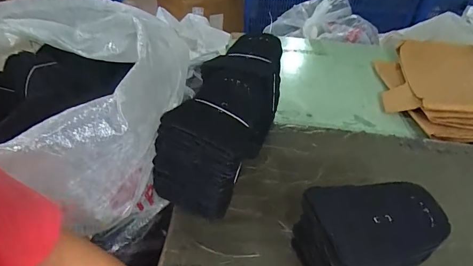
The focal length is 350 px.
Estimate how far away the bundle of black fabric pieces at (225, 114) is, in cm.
55.4
